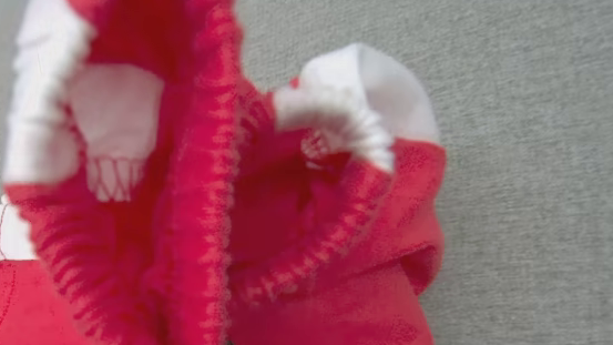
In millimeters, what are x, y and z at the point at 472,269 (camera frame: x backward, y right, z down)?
(-171, 47, 28)

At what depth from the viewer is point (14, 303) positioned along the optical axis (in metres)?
0.209

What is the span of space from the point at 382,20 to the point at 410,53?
0.076 ft

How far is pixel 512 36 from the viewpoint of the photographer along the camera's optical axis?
211mm

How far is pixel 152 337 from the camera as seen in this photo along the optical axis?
0.226 feet

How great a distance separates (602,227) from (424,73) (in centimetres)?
7.8

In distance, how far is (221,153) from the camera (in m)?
0.073

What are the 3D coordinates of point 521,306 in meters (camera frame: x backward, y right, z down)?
(-0.162, 0.057, 0.037)

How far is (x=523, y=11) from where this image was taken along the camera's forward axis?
216 mm

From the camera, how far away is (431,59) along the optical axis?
21.6 cm

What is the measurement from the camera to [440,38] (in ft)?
0.723

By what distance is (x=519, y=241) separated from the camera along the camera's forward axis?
0.171 meters

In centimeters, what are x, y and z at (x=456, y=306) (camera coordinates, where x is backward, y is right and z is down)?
(-16.7, 4.2, 3.9)

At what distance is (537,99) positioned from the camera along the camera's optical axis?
7.64 inches
